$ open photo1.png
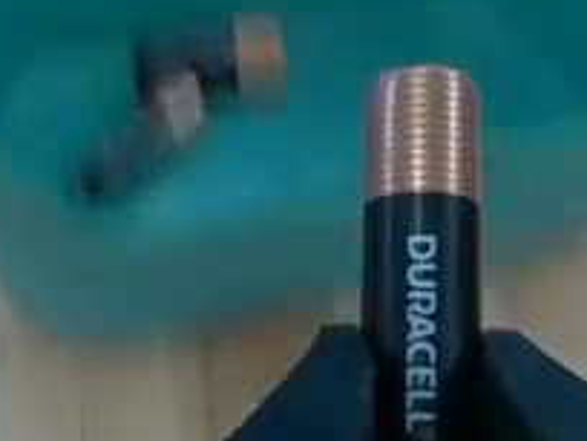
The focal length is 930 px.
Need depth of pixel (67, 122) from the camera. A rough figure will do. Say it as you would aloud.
twenty-nine centimetres

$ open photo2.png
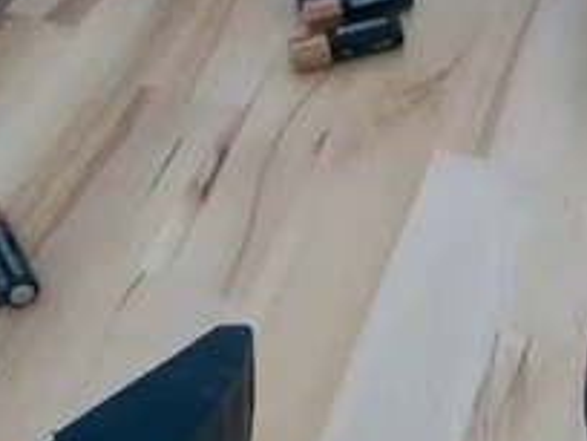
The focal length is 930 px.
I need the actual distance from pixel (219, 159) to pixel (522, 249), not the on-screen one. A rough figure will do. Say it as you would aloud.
twelve centimetres

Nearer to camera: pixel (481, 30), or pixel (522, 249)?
pixel (522, 249)

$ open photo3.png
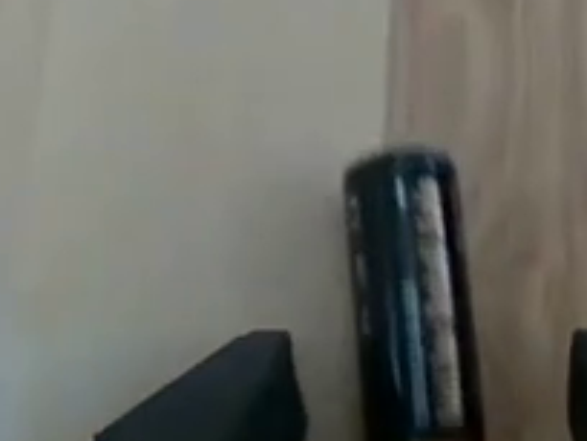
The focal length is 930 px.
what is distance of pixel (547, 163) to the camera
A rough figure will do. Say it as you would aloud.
twelve centimetres

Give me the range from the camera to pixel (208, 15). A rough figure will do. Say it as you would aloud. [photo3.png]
eleven centimetres

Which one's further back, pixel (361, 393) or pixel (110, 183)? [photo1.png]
pixel (110, 183)

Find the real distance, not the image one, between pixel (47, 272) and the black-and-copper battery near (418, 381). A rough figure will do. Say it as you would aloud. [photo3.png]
four centimetres

